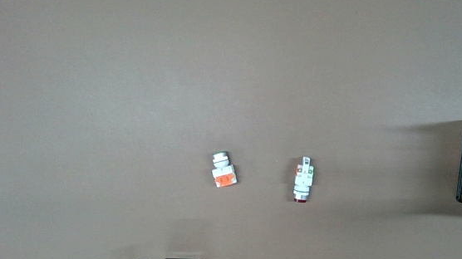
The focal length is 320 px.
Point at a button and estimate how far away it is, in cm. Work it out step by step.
Pixel: (305, 181)
Opposite edges: (300, 202), (306, 157)
Apparent size = √((306 − 300)² + (202 − 157)²) = 45 px
Real size ≈ 8.4 cm
Depth = focal length × real size ÷ apparent size = 320 × 8.4 ÷ 45 = 59.7 cm
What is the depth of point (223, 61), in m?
0.599
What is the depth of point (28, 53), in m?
0.599
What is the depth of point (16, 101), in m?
0.607
